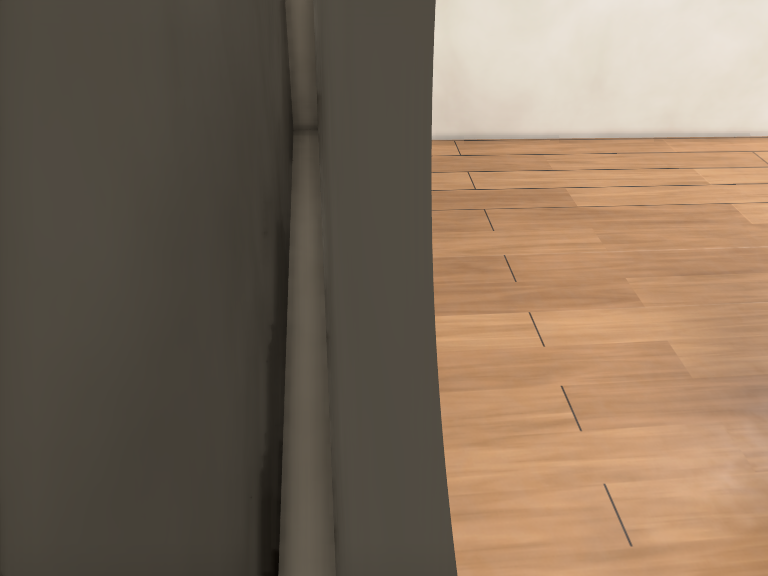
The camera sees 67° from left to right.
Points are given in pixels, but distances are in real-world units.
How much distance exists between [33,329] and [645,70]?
252.3 centimetres

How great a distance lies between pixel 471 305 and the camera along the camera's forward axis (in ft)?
5.217

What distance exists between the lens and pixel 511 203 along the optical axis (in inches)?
79.11

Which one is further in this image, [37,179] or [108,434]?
[108,434]

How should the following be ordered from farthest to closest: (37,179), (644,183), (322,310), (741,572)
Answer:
1. (644,183)
2. (322,310)
3. (741,572)
4. (37,179)

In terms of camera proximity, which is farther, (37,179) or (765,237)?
(765,237)

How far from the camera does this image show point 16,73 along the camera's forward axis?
0.188 meters

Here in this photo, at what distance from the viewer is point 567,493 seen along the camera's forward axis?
116.3 centimetres

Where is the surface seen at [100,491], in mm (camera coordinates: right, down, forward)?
(-119, 86, 244)

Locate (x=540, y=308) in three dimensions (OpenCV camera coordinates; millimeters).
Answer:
(429, 56, 1592)

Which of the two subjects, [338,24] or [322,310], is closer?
[338,24]

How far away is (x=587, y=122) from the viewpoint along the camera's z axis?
7.841 feet

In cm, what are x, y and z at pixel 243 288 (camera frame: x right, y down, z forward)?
(-17.1, 0.1, 70.7)

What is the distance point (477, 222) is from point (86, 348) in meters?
1.744

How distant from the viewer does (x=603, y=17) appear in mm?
2125

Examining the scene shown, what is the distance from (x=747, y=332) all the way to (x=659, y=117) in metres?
1.205

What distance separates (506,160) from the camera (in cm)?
225.4

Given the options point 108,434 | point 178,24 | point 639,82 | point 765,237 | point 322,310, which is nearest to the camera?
point 108,434

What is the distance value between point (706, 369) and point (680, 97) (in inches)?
55.22

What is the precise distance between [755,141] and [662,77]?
55.4cm

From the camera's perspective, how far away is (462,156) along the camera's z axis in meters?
2.265

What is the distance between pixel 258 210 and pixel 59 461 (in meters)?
0.733

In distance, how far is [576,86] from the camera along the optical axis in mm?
2285
